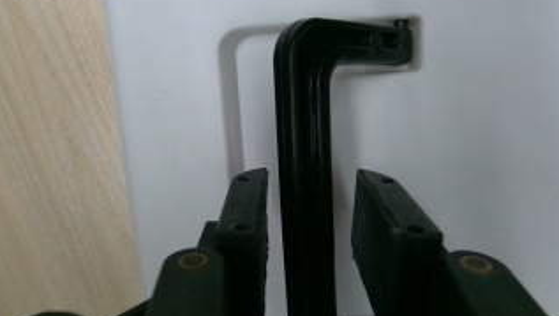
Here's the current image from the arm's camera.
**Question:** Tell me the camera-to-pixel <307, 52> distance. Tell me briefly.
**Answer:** Depth: 79mm.

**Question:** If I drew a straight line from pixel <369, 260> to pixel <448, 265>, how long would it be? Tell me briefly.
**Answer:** ~20mm

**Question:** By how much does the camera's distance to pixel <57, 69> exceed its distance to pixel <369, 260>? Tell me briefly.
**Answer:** Pixel <57, 69> is 57mm farther back.

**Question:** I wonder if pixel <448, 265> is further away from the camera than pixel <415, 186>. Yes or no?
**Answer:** no

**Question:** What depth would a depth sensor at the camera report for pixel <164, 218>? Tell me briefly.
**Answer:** 125mm or so.

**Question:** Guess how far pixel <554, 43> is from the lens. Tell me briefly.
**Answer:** Close to 113mm.

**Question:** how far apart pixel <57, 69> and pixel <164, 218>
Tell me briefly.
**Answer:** About 72mm.

